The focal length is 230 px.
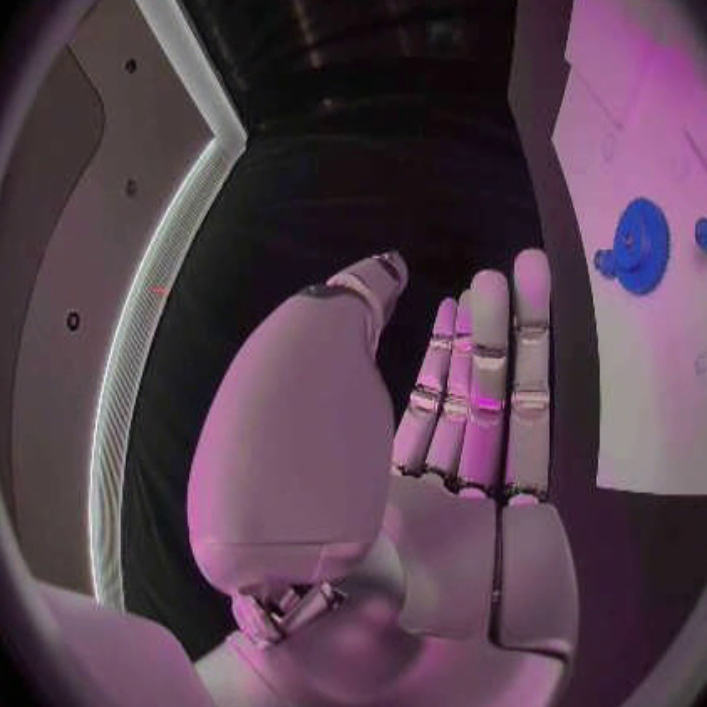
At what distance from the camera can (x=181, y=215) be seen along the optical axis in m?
0.963

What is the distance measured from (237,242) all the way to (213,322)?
11.06 inches

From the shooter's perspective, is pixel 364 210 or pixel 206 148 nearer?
pixel 364 210

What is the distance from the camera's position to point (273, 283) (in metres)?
0.668

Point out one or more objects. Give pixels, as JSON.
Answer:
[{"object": "blue disc", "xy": [640, 243]}]

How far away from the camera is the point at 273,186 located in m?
0.824

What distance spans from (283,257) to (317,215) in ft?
0.495

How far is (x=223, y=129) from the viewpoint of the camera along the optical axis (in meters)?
1.053

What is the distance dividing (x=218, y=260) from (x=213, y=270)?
40 millimetres

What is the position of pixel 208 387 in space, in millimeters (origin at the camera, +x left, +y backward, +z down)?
(499, -697, 97)

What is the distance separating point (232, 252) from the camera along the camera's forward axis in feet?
2.685

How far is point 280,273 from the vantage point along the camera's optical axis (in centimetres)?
66.7

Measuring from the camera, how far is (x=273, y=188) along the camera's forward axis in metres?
0.821

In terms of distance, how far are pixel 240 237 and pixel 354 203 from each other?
19.85 inches

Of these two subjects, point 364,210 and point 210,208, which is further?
point 210,208

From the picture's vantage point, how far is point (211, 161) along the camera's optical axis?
3.411 ft

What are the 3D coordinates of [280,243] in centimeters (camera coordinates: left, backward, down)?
(24.6, -70.4, -28.9)
